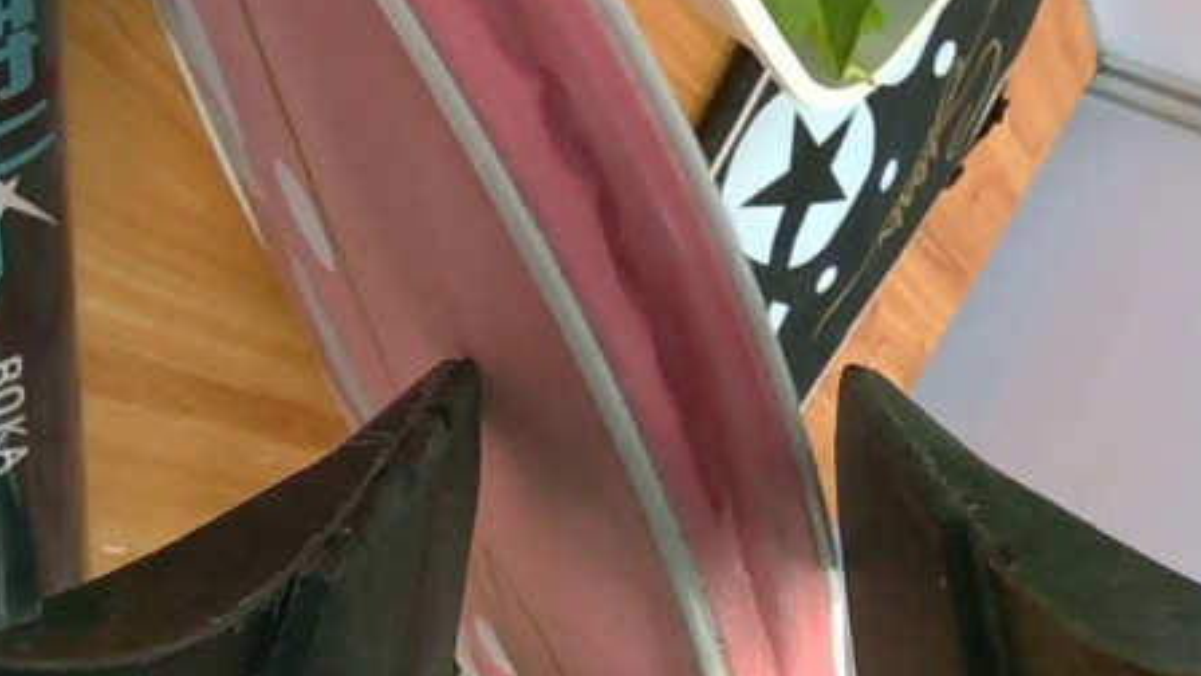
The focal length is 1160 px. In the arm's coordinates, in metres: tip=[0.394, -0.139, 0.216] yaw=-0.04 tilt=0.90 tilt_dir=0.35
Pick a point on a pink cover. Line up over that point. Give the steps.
Pink cover: at (451, 140)
Going straight down, the gripper lands at: (655, 374)
Offset right in the image ≈ -0.010 m
Offset up in the image ≈ 0.029 m
Image right, in the arm's axes = (cos(yaw), sin(yaw)) = (cos(-0.04), sin(-0.04)) = (0.999, -0.040)
Image up, in the arm's axes = (-sin(yaw), cos(yaw)) = (0.040, 0.999)
Move = offset right × image right + offset up × image up = -0.010 × (0.999, -0.040) + 0.029 × (0.040, 0.999) = (-0.009, 0.029) m
New position = tip + move = (0.394, -0.139) + (-0.009, 0.029) = (0.385, -0.110) m
Length of the move = √((-0.009)² + 0.029²) = 0.030 m
Lined up before the move (within 0.02 m)? 0.030 ≥ 0.02, so no
